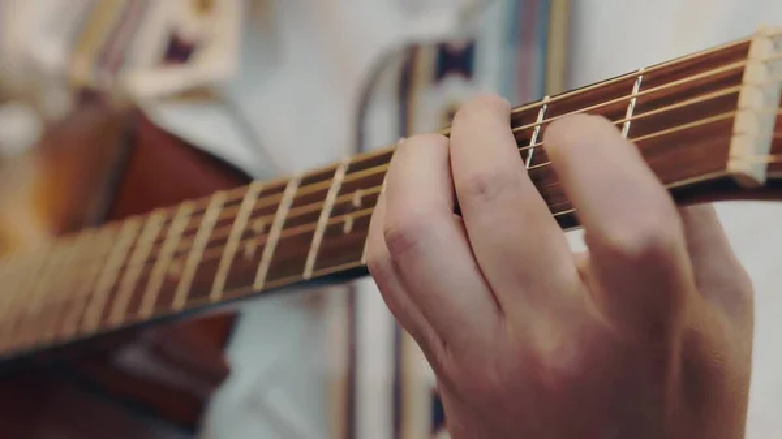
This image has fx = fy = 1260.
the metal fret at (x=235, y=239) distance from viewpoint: 47.4 cm
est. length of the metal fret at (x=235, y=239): 4.8 cm
